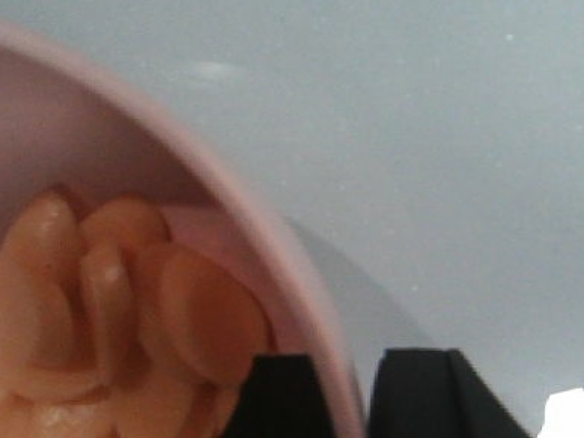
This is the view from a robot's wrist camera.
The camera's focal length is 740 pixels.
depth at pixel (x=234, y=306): 0.142 m
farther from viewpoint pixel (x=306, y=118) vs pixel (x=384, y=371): pixel (x=306, y=118)
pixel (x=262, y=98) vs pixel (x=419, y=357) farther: pixel (x=262, y=98)
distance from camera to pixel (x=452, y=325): 0.150 m
